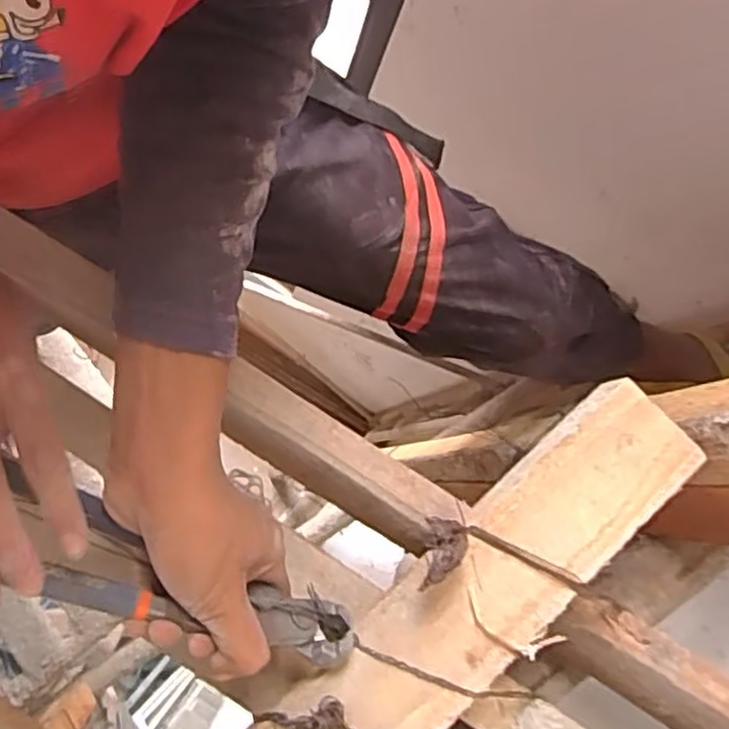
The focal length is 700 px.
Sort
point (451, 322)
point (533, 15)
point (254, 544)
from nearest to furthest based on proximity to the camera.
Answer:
point (254, 544) < point (451, 322) < point (533, 15)

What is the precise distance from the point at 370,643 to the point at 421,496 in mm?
85

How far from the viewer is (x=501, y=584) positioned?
0.388 m

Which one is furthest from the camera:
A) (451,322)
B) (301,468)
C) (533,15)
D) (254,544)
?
(533,15)

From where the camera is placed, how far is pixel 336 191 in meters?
0.497

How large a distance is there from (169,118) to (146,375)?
0.119m

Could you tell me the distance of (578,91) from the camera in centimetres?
100.8

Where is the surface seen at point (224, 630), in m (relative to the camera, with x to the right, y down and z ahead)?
(-0.064, 0.115, 0.310)

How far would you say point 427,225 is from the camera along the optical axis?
0.532 metres

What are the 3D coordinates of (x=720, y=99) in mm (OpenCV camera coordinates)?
(395, -315, 902)

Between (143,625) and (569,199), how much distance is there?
91.3 cm

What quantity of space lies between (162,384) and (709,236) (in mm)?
867

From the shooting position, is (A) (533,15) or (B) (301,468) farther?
(A) (533,15)

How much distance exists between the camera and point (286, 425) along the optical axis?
409 millimetres

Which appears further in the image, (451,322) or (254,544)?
(451,322)

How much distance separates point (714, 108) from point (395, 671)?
2.645 ft

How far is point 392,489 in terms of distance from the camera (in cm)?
41.5

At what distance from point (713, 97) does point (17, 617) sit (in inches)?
48.57

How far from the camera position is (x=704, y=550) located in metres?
0.522

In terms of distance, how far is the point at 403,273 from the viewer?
0.548m

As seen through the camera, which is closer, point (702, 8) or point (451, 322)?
point (451, 322)

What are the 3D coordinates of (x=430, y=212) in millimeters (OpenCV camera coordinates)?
(42, -115, 532)

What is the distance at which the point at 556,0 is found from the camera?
773 mm
